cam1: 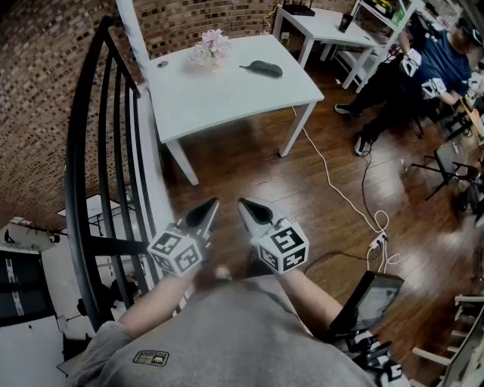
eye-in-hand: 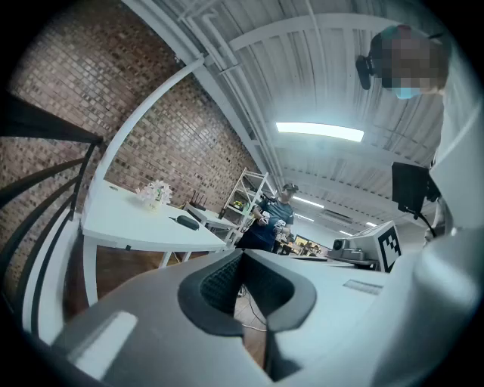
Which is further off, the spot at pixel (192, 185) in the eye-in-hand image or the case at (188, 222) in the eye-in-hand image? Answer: the spot at pixel (192, 185) in the eye-in-hand image
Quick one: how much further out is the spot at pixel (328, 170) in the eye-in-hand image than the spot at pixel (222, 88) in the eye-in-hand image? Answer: 1.03 m
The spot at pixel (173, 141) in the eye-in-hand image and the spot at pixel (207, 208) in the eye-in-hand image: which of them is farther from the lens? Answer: the spot at pixel (207, 208) in the eye-in-hand image
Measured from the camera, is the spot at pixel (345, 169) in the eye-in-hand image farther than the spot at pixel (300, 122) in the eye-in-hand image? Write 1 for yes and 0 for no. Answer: 1
